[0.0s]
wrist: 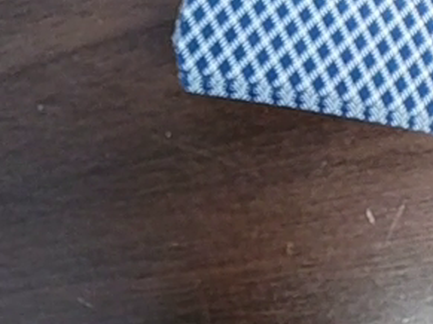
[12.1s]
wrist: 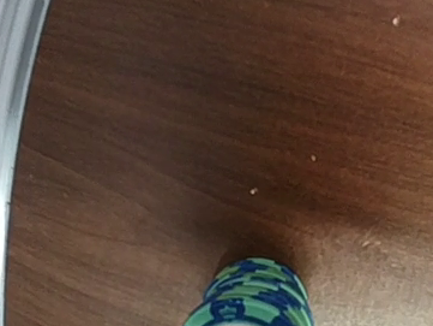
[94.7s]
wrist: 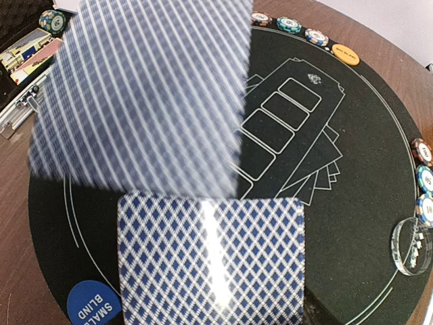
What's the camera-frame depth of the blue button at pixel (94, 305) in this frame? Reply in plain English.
From the lens, the blue button at pixel (94, 305) is about 0.131 meters away.
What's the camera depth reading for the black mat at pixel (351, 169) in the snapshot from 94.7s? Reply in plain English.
Relative to the camera, the black mat at pixel (351, 169) in the snapshot from 94.7s sits at a depth of 0.203 meters.
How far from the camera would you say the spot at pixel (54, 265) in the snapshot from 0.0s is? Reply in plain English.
The distance between the lens and the spot at pixel (54, 265) in the snapshot from 0.0s is 0.112 meters.
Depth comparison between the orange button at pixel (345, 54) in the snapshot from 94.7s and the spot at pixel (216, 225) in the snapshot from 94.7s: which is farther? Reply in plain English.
Of the orange button at pixel (345, 54) in the snapshot from 94.7s and the spot at pixel (216, 225) in the snapshot from 94.7s, the one with the larger depth is the orange button at pixel (345, 54) in the snapshot from 94.7s.
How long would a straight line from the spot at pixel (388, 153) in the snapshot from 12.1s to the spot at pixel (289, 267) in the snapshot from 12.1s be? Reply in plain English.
distance from the spot at pixel (388, 153) in the snapshot from 12.1s to the spot at pixel (289, 267) in the snapshot from 12.1s is roughly 0.058 meters
